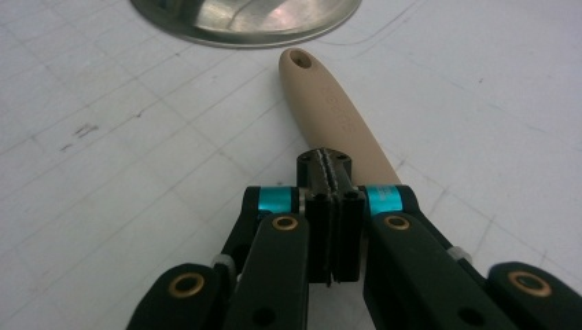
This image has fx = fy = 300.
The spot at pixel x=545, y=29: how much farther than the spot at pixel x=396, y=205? 10.5 centimeters.
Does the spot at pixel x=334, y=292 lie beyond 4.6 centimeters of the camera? Yes.
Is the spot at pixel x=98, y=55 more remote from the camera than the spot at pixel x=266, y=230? Yes.
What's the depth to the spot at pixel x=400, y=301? 5.4 centimeters.
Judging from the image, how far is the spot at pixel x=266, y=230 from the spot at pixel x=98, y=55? 13.8 centimeters.
